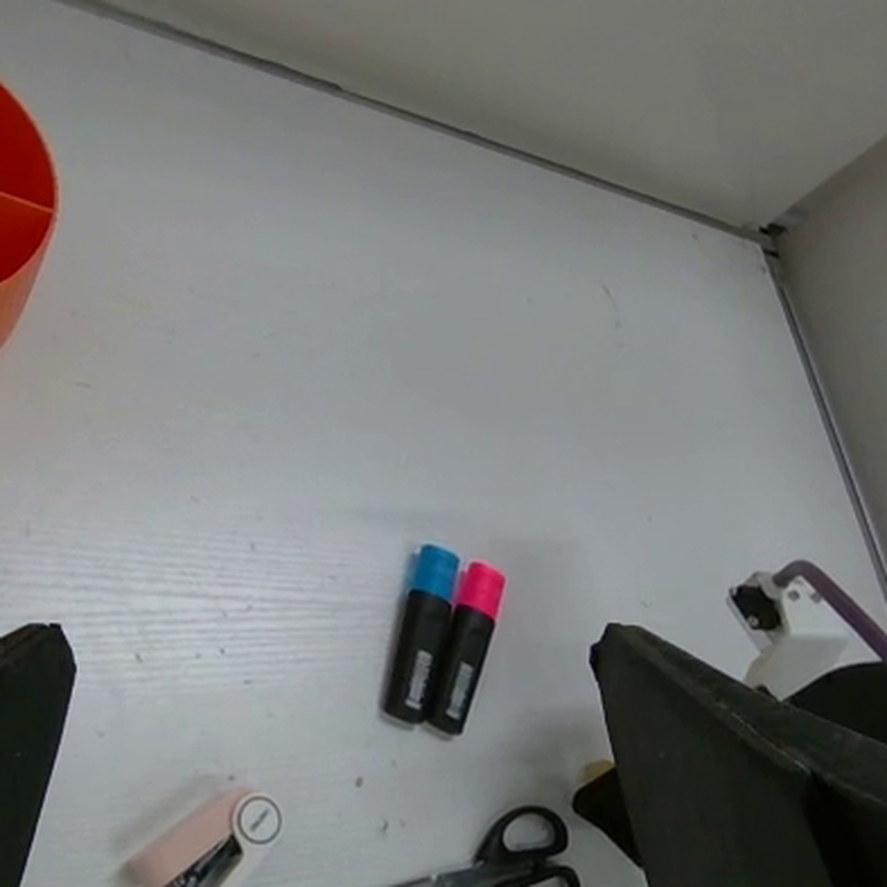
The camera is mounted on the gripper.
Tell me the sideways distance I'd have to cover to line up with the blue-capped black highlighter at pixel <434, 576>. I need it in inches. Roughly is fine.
That's 2in to the right.
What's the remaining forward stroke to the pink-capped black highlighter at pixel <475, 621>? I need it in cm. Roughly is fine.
Around 21cm forward.
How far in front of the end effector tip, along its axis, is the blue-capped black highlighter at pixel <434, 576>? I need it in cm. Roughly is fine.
Approx. 23cm.
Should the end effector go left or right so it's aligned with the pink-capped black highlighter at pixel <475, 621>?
Right, as far as I can tell.
